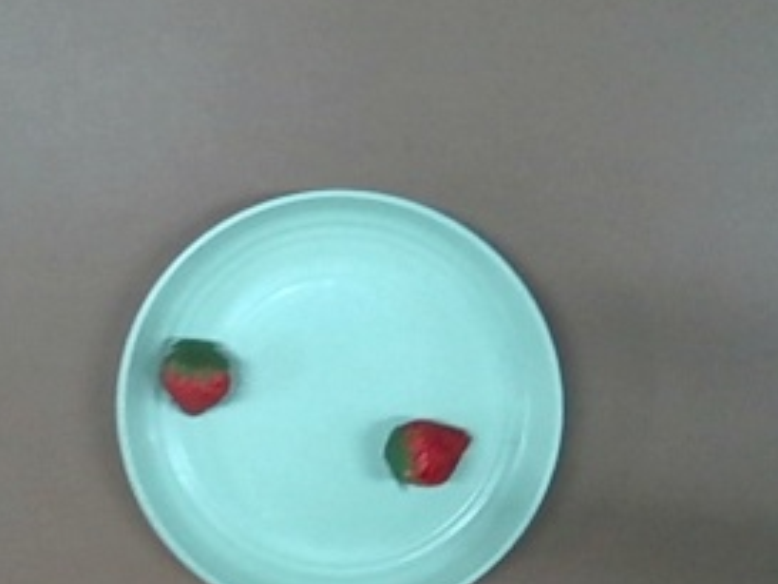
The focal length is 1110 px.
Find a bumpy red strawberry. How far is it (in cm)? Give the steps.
Location: (426, 448)
Edges: (385, 443), (457, 461)
Size in the image = sqrt((457 - 385)**2 + (461 - 443)**2) = 74 px
Physical size ~ 3.4 cm
Depth = focal length * physical size / size in the image = 1110 * 3.4 / 74 = 51.0 cm
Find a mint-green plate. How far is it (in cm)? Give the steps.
Location: (363, 311)
Edges: (118, 407), (562, 407)
Size in the image = 562 - 118 = 444 px
Physical size ~ 20.2 cm
Depth = focal length * physical size / size in the image = 1110 * 20.2 / 444 = 50.5 cm
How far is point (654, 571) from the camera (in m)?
0.525
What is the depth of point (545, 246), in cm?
50.4
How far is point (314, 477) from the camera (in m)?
0.526
